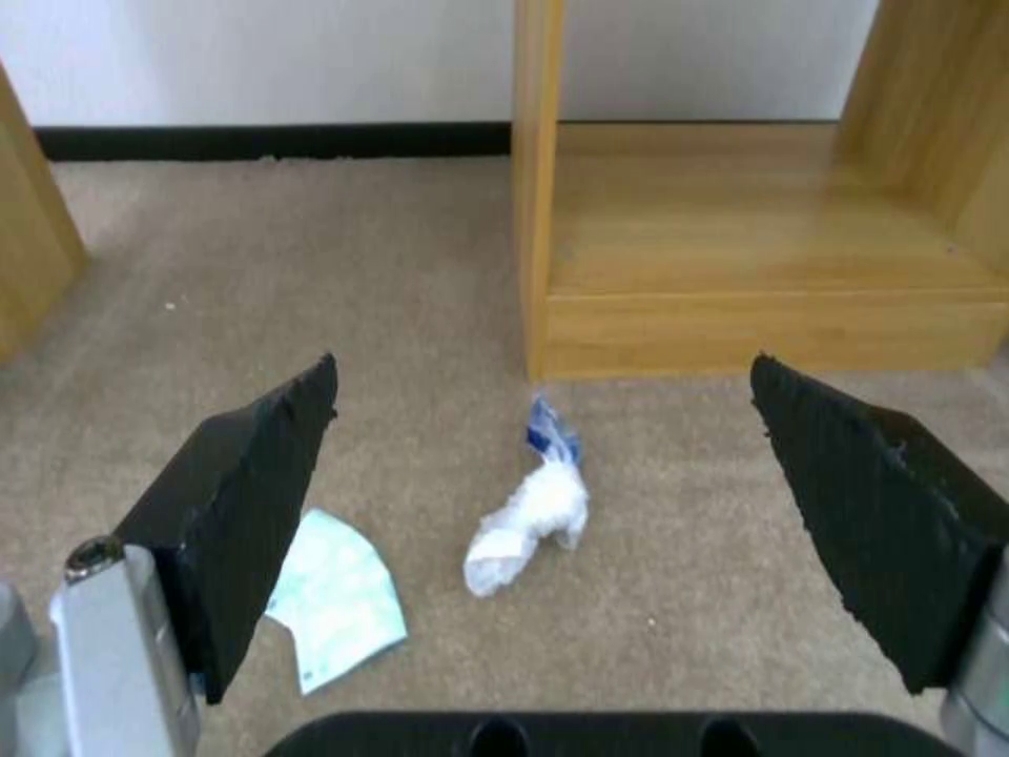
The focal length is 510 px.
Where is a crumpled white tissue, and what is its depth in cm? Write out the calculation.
Location: (532, 515)
Endpoints: (509, 496), (584, 529)
Span in the image = sqrt((584 - 509)^2 + (529 - 496)^2) = 82 px
Physical span ≈ 7.2 cm
Distance from the camera = focal length * physical span / span in the image = 510 * 7.2 / 82 = 44.8 cm
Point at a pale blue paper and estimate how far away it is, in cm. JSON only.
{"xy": [336, 593], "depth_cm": 42.6}
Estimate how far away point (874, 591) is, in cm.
8.7
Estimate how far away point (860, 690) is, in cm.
38.9
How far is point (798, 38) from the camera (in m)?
0.89
